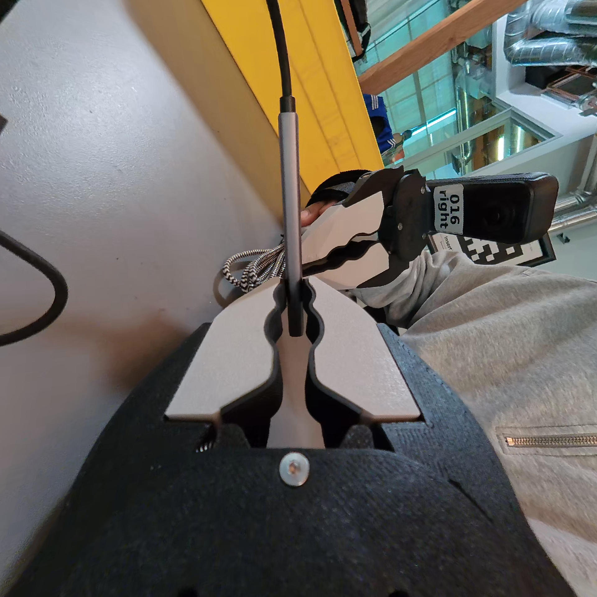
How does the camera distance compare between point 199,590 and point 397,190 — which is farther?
point 397,190

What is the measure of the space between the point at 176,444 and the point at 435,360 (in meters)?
0.34

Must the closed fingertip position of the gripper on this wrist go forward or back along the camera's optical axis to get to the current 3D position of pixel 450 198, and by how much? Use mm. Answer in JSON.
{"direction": "forward", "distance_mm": 62}

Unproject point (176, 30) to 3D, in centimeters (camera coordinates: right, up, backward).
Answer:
(-8.6, 19.0, -17.7)

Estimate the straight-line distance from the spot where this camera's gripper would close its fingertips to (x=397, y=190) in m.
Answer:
0.12

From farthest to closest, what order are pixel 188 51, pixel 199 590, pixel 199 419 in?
pixel 188 51, pixel 199 419, pixel 199 590

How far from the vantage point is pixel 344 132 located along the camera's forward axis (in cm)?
29.0

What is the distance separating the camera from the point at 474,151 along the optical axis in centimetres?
389.5

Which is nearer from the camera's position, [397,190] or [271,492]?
[271,492]

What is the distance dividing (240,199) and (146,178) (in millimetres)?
77

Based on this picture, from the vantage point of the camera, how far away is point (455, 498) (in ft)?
0.15

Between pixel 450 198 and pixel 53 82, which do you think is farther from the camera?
pixel 450 198

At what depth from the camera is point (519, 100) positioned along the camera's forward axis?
3.03 m

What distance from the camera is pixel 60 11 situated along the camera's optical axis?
0.343ft

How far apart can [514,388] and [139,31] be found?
43.1 centimetres

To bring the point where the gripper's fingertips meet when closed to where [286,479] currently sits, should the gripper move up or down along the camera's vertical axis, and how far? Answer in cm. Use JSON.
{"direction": "down", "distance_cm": 4.7}

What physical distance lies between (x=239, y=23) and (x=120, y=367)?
0.31 m

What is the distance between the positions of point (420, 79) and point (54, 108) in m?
6.81

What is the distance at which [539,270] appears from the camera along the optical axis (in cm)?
36.1

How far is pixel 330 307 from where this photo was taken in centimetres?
10.2

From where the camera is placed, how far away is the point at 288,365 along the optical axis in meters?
0.18

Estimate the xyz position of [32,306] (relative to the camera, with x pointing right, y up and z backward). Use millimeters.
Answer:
(-76, -2, -72)

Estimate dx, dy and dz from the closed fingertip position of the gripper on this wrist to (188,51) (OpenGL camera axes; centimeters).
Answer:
(-7.9, 17.1, -3.9)

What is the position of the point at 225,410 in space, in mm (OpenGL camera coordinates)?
(-19, -29, -65)

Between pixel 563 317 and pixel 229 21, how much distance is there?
470mm

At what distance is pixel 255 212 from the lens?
8.01 inches

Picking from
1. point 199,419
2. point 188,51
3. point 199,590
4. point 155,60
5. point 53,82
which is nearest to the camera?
point 199,590
